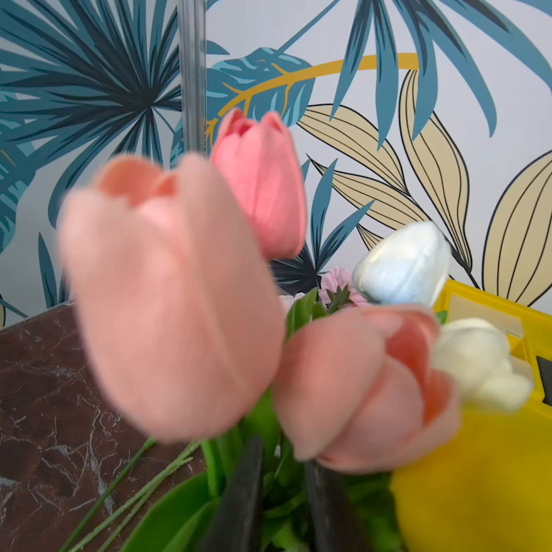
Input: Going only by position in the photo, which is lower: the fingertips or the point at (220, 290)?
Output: the fingertips
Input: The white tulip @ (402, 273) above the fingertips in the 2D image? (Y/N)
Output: Y
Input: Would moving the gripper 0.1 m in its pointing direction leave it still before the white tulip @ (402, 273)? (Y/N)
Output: N
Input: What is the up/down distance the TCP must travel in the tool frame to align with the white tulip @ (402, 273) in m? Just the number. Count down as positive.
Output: -0.03
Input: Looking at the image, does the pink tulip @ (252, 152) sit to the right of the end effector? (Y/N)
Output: N
